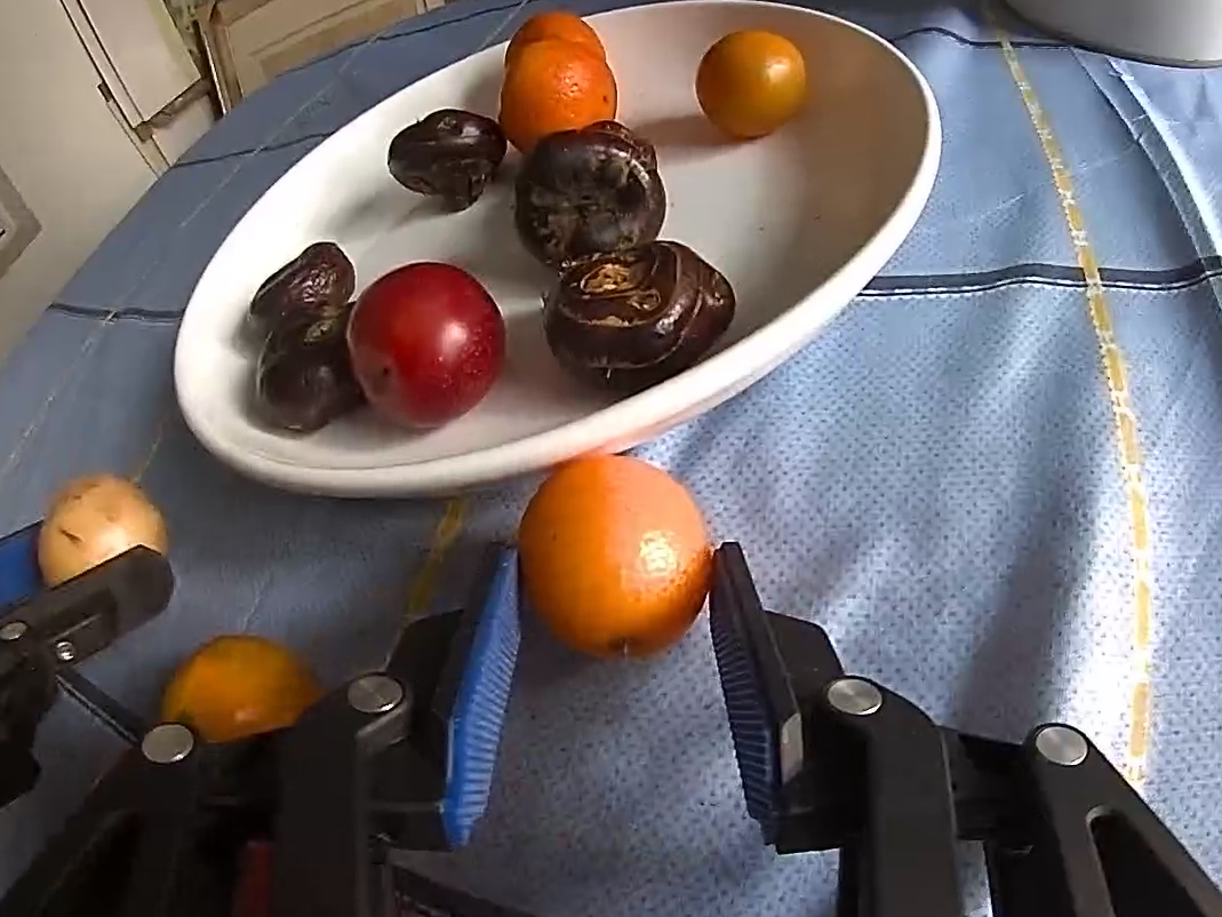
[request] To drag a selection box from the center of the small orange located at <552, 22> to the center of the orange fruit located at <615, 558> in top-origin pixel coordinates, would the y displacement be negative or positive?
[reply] Positive.
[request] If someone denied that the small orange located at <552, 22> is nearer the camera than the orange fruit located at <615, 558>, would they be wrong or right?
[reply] Right.
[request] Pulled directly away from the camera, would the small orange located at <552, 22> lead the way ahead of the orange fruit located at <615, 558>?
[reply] Yes.
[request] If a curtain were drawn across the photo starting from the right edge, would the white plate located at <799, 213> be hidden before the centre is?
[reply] Yes.
